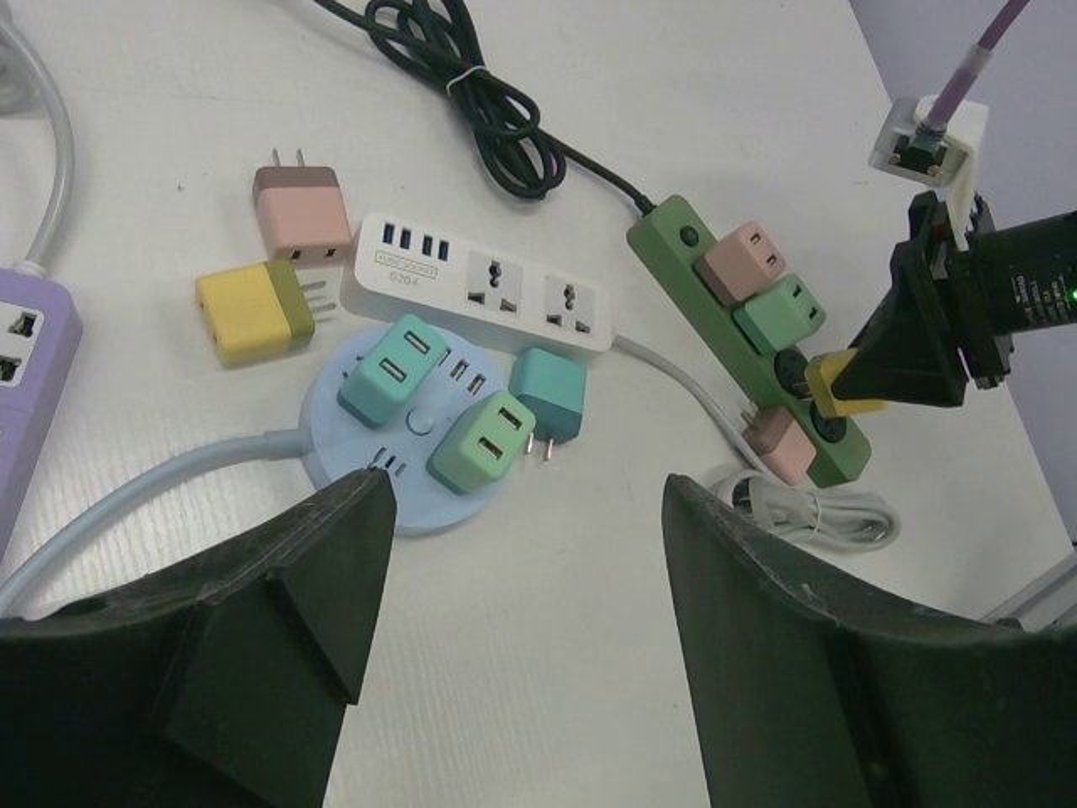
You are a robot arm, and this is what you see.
<question>If you traced a finger across the picture starting from its left side, would it hit the yellow plug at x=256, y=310 after the socket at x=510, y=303?</question>
<answer>no</answer>
<question>Rotate the picture 90 degrees clockwise. Does the yellow plug end up below or above the green power strip?</question>
<answer>above</answer>
<question>If a depth image from this camera shows near things brighter, would the yellow plug appear darker than the green power strip?</question>
<answer>no</answer>
